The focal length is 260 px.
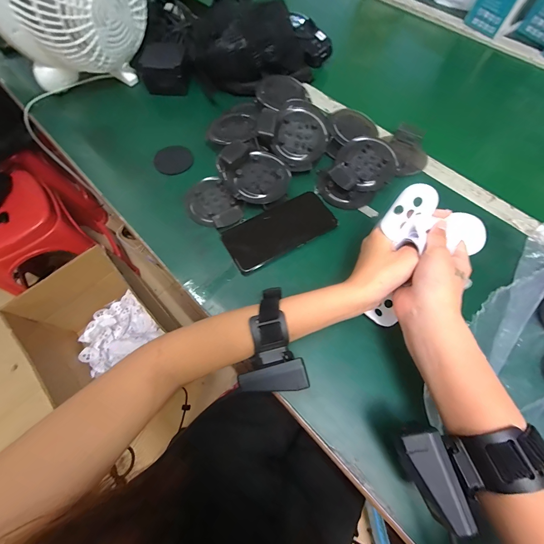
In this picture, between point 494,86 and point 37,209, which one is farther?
point 37,209

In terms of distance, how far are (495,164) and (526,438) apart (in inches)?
33.30

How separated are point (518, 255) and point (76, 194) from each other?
1.51 meters

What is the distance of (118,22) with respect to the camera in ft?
1.39

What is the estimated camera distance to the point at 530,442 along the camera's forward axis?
186mm

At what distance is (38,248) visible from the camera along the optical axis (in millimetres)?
795

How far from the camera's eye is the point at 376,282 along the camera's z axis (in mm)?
267

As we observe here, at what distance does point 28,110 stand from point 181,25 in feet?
1.10

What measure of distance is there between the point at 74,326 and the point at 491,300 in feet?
4.14

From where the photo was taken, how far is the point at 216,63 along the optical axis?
1.462 ft

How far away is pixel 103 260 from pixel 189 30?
72.2cm

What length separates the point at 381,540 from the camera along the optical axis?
697mm

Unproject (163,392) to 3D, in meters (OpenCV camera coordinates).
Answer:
(-0.092, 0.103, 0.222)

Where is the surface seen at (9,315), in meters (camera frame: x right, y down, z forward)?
(-0.796, 0.131, 0.794)

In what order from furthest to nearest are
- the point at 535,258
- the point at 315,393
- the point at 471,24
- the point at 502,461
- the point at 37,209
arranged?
the point at 37,209 > the point at 471,24 > the point at 535,258 > the point at 315,393 > the point at 502,461

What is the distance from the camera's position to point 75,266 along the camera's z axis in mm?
846

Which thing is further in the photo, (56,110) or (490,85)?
(490,85)

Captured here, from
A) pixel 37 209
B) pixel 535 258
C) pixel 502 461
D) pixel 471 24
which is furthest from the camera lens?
pixel 37 209

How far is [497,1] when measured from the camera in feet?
1.81

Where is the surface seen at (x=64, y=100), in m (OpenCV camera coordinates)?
(-0.397, -0.327, 0.500)

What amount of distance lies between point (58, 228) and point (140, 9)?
25.71 inches

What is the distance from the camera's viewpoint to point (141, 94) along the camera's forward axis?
0.51 meters

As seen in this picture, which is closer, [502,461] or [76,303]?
[502,461]
